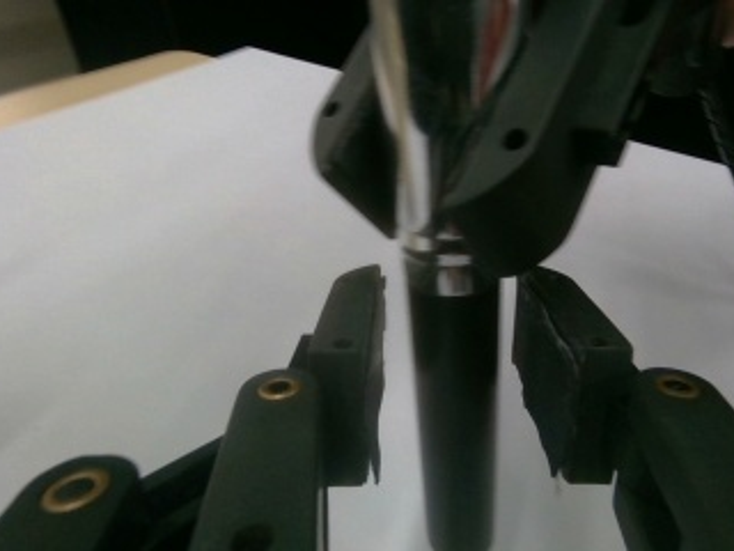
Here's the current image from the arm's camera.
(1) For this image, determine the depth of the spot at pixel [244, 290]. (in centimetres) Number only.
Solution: 24.7
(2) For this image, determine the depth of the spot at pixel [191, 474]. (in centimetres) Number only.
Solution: 6.8
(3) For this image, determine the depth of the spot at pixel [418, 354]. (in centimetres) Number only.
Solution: 8.2
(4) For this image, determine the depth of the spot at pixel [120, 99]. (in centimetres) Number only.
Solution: 41.5
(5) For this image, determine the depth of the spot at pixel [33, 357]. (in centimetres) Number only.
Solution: 20.8
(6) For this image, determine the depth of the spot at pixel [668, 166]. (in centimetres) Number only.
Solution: 40.2
